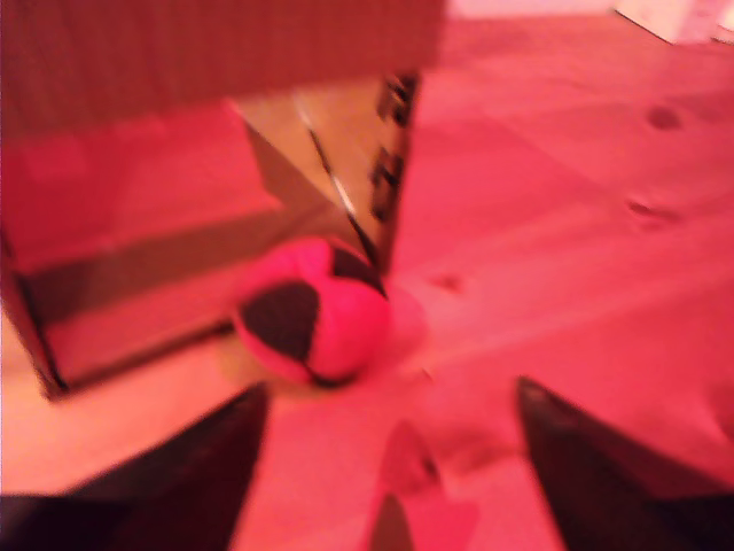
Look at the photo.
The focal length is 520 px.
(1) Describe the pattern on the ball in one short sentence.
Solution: It has alternating black and reddish-pink panels.
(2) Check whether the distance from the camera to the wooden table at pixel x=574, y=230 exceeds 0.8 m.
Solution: No
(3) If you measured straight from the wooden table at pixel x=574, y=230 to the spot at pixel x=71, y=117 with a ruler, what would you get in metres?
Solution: 0.310 m
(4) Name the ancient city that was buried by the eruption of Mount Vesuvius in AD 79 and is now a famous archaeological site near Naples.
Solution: Pompeii
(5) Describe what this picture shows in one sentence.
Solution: A blurry, red-lit view from a gripper shows a black and reddish-pink ball beside an open, box-like object on a wooden surface.
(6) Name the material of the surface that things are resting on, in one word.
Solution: Wood
